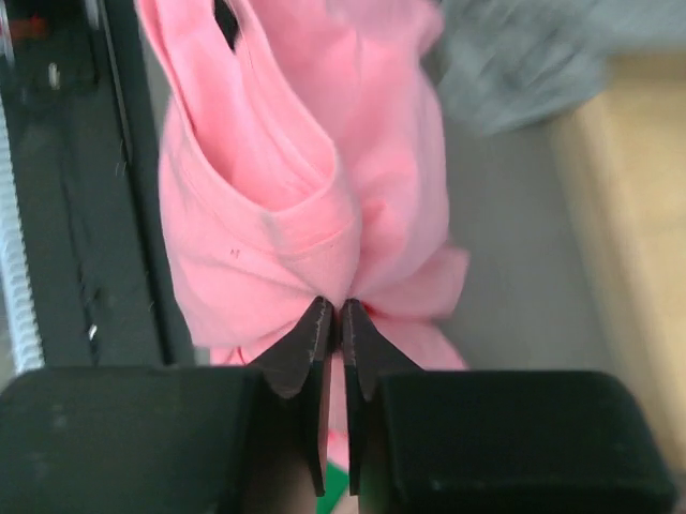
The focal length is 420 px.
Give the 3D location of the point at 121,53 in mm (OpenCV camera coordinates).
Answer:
(-234, -214, 435)

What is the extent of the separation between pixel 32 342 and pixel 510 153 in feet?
1.687

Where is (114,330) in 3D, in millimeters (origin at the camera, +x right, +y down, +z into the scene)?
(-220, 70, 397)

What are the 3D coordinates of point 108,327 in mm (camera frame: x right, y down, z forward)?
(-225, 67, 397)

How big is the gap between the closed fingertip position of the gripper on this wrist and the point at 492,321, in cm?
32.6

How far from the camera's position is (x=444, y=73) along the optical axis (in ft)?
1.443

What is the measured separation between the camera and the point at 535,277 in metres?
0.441

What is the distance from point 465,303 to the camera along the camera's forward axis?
43.1 centimetres

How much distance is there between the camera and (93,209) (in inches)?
16.04

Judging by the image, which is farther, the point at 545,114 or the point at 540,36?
the point at 545,114

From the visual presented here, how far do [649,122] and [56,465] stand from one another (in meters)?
0.593

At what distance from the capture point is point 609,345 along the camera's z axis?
0.438 metres

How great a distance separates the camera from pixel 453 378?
0.116 ft

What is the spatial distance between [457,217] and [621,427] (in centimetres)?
42.4

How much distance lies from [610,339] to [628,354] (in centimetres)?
2.3

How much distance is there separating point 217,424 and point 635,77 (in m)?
0.595

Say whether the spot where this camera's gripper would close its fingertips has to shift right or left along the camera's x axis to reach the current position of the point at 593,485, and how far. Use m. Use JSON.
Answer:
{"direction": "right", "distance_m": 0.021}

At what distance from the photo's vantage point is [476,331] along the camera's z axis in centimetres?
42.9

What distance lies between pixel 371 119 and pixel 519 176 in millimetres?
321

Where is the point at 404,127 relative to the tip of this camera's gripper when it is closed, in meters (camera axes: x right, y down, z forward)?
(0.029, -0.075, 0.036)

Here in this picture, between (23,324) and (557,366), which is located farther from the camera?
(557,366)

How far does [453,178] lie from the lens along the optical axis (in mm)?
446

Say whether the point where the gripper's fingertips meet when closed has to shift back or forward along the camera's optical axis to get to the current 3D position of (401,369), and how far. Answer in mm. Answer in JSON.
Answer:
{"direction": "back", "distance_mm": 66}

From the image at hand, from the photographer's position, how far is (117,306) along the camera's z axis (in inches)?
15.74
